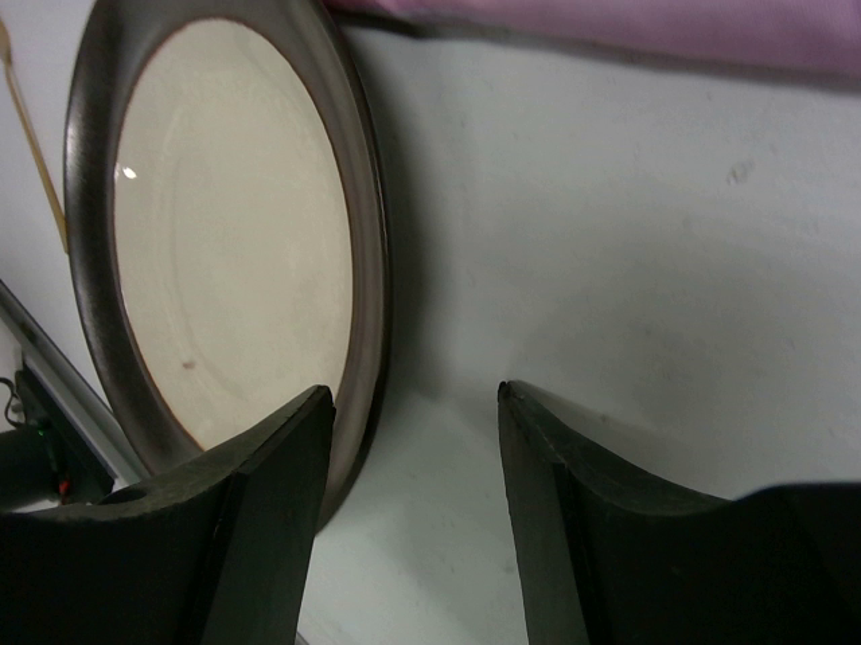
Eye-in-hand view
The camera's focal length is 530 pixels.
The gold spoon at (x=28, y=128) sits 416 mm from the gripper's fingertips.
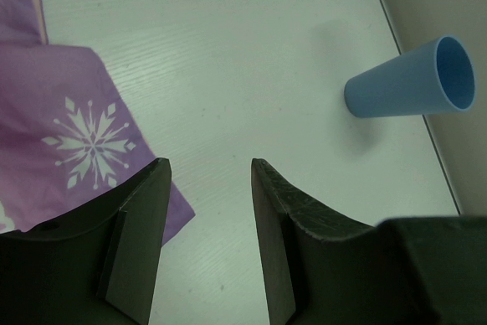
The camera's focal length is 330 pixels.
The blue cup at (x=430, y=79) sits 304 mm from the gripper's fingertips.
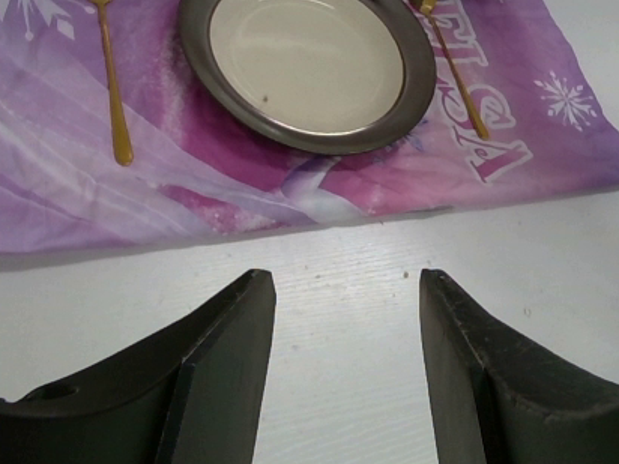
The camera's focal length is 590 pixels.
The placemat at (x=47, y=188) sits 314 mm from the gripper's fingertips.
